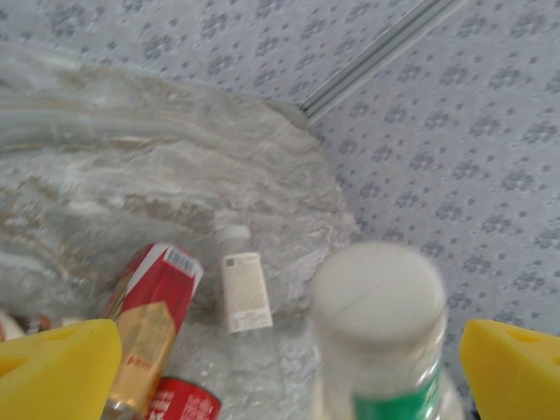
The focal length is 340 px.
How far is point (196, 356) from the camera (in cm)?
36.3
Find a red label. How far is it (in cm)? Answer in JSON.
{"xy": [179, 400], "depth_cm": 27.7}
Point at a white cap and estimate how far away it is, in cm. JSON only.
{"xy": [232, 231], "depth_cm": 40.7}
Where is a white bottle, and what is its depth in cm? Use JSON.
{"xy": [255, 382], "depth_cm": 40.0}
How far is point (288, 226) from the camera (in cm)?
57.0
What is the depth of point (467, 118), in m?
0.650
